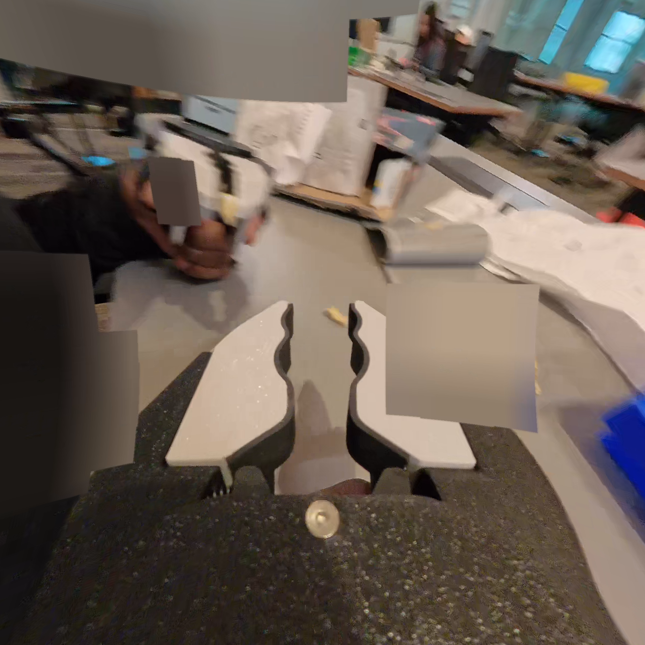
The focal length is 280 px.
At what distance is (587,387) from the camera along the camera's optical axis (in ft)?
0.810

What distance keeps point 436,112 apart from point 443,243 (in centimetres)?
263.8

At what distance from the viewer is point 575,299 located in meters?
0.303

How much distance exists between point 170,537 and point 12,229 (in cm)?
28.9

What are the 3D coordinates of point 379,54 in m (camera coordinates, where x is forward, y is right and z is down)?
(4.669, 0.936, -4.429)

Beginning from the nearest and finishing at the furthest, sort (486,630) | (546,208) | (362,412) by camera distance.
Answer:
(486,630) → (362,412) → (546,208)

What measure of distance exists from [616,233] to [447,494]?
0.478 metres

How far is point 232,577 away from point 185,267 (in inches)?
9.85

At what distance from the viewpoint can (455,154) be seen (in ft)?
2.283

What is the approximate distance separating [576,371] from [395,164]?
321 millimetres

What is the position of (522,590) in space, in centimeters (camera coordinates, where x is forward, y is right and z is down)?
(4.2, 3.0, 4.0)

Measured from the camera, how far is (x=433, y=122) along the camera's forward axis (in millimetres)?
558

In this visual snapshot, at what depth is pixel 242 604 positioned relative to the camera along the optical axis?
0.131 feet

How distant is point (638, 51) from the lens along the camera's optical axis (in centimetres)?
430.0

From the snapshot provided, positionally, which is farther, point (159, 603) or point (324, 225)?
point (324, 225)

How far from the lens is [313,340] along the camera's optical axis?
24.9 cm

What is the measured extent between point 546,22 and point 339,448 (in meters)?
7.961

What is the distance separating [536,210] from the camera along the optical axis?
42.4 cm

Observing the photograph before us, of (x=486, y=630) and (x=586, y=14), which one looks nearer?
(x=486, y=630)

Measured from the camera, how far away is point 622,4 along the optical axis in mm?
4266

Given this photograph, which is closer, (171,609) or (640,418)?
(171,609)

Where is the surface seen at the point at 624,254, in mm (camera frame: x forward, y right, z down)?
(325, 347, -79)

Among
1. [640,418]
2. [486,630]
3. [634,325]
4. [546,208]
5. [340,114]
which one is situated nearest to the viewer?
[486,630]
